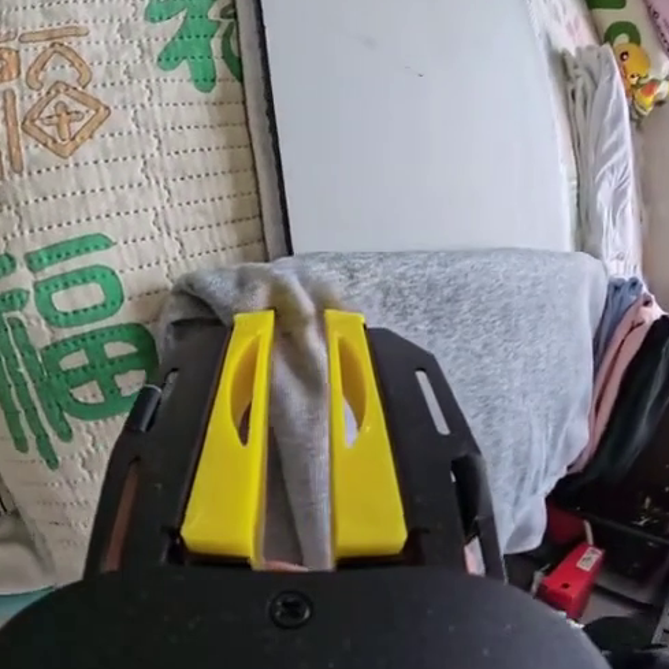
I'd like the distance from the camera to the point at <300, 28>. 0.156 metres
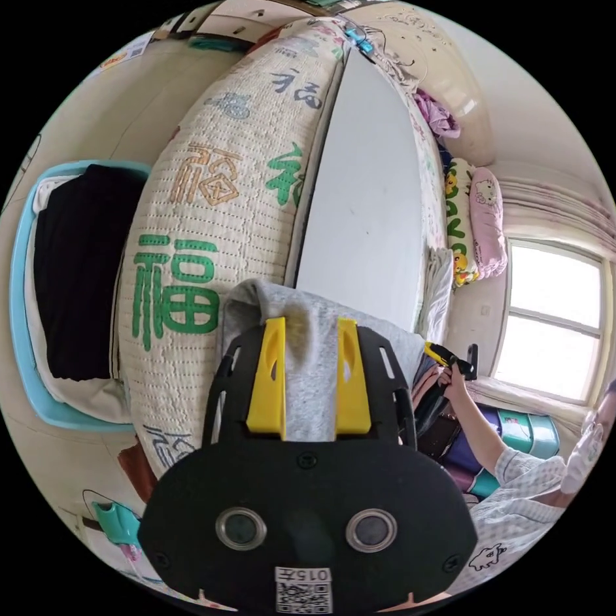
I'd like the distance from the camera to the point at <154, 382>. 0.112 metres
